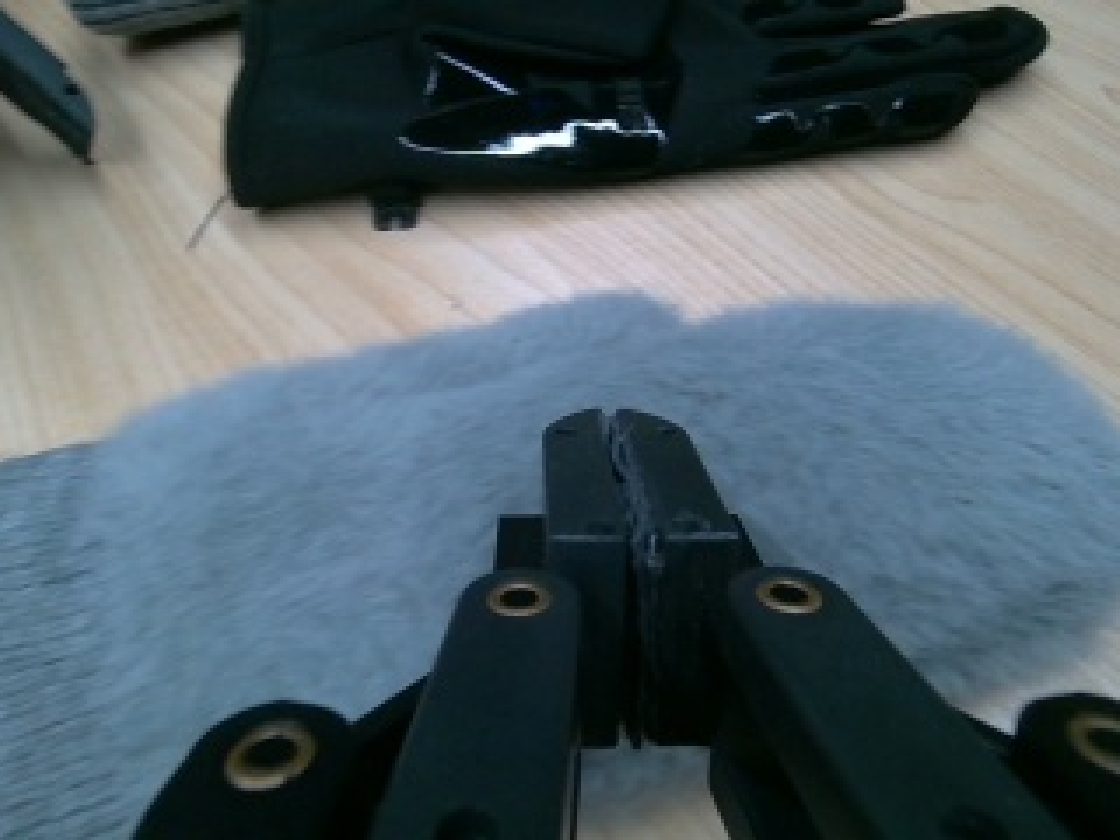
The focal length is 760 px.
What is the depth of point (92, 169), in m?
0.217
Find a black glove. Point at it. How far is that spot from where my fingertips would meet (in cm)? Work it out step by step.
Where the fingertips would meet: at (604, 464), depth ≈ 11.2 cm
Black glove: at (404, 96), depth ≈ 20.4 cm
Ahead = object depth - fingertip depth = 20.4 - 11.2 = 9.2 cm
Right of the fingertips ≈ -4.7 cm
Down from the fingertips ≈ -9.4 cm
Total distance = sqrt(ahead^2 + right^2 + down^2) = sqrt(9.2^2 + (-4.7)^2 + (-9.4)^2) = 14.0 cm
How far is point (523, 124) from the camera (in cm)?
19.5
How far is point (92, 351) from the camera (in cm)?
18.1
